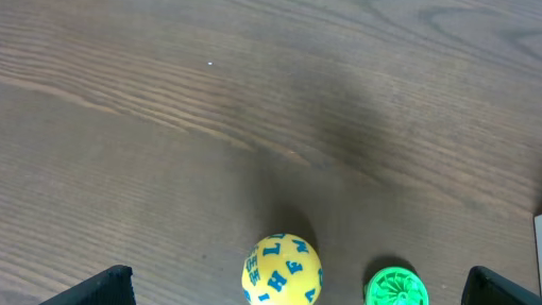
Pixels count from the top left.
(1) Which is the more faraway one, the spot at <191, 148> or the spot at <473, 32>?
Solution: The spot at <473, 32>.
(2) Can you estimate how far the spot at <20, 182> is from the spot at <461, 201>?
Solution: Around 44.2 centimetres.
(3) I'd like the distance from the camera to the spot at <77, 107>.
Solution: Around 39.2 centimetres.
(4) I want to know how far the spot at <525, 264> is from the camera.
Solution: Around 30.8 centimetres.
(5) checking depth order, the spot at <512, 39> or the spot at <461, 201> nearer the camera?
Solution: The spot at <461, 201>.
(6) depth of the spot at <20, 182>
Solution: Around 35.5 centimetres.
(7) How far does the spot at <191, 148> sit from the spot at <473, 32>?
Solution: Around 37.9 centimetres.
